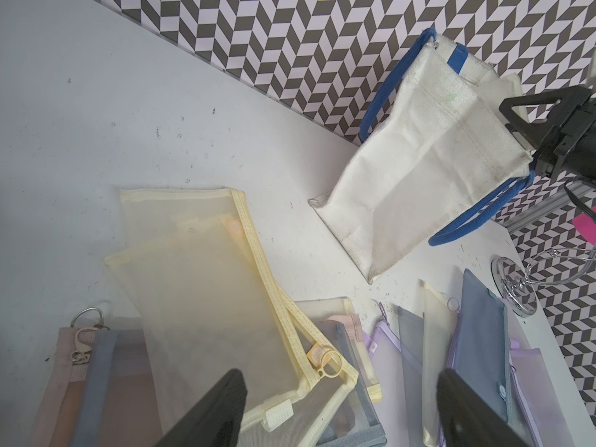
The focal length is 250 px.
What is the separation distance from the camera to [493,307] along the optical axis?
44.8 cm

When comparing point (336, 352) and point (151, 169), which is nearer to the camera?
point (336, 352)

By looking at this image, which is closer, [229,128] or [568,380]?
[229,128]

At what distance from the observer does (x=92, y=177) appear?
290mm

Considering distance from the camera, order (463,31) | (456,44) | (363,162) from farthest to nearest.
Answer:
(463,31) → (456,44) → (363,162)

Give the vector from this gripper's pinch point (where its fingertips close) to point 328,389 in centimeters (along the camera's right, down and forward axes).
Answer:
(2.0, 9.8, 14.5)

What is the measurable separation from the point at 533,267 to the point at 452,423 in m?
0.915

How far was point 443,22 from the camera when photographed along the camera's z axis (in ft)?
1.330

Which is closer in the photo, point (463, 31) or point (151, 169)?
point (151, 169)

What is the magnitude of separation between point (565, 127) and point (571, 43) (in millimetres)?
297

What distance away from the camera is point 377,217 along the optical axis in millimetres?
346

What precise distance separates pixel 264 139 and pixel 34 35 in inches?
11.29

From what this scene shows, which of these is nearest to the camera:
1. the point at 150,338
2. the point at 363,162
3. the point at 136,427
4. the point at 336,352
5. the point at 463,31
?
the point at 136,427

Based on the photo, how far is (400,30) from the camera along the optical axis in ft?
1.376

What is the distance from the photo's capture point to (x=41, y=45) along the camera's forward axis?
1.152ft

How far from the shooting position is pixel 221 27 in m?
0.444

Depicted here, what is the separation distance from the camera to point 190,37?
0.459 meters

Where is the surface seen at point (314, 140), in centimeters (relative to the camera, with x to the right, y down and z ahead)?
(3.8, -15.5, 50.8)

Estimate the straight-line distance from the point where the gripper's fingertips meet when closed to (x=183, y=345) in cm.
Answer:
18.4

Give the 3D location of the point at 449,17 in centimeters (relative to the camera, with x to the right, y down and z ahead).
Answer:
(24.9, -31.6, 39.9)

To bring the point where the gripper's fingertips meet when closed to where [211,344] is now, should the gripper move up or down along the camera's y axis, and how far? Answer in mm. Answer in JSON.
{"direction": "down", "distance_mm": 51}

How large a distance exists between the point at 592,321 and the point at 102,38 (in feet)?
3.722

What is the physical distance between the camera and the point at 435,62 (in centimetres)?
23.4

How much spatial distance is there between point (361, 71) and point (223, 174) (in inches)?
12.57

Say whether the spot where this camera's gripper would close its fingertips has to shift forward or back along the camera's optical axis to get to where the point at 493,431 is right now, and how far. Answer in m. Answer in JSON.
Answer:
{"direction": "back", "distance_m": 0.036}

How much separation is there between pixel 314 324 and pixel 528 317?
0.576 meters

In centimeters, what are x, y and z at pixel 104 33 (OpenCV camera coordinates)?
(-27.4, -25.4, 40.7)
